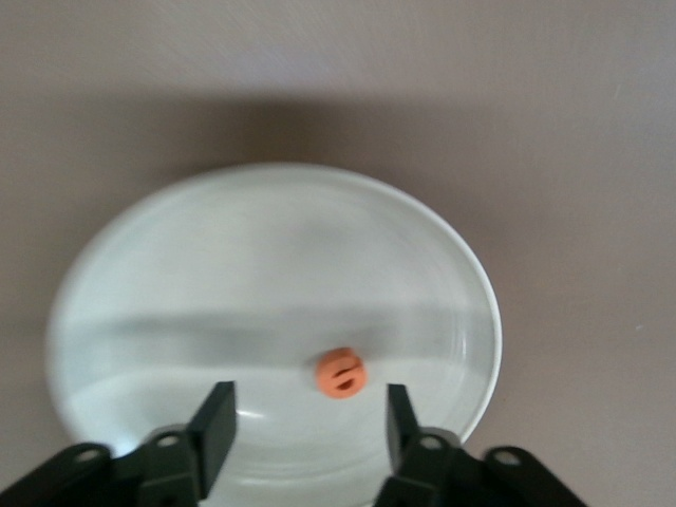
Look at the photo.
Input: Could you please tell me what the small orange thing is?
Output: It looks like a small, rounded orange piece with a dark curved slot in it, though I can't be sure exactly what it is.
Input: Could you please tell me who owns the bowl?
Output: I'm sorry, but the photo doesn't show who owns the bowl.
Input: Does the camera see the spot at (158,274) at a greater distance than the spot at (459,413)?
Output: no
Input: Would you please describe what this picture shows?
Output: A wrist camera looks down at a whitish bowl or dish on a brownish-grey metallic-looking surface, with a small orange object inside it and two black gripper fingers at the bottom edge.
